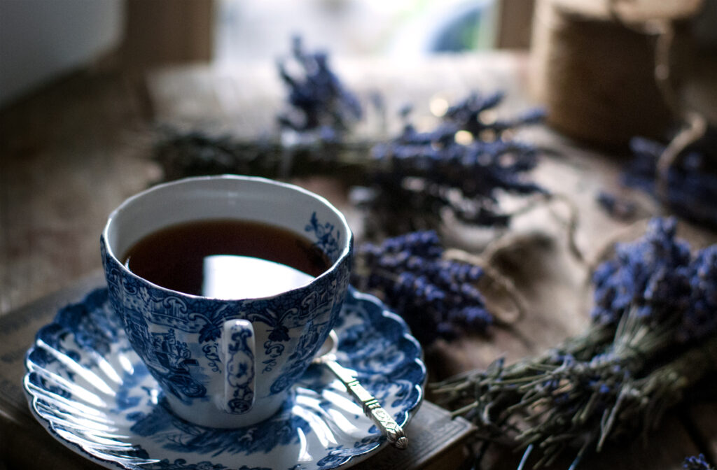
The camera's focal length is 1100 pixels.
### Set the gripper width for the blue and white teacup: how wide is it?
A. 6 centimeters
B. 9 centimeters
B

### Compared to 2 centimeters, is the teacup handle at (238, 365) wider?
A. No
B. Yes
A

### Give me the range from the camera to the dried lavender bunch at (447, 177).
A. 98 centimeters
B. 59 centimeters
C. 35 centimeters
D. 21 centimeters
B

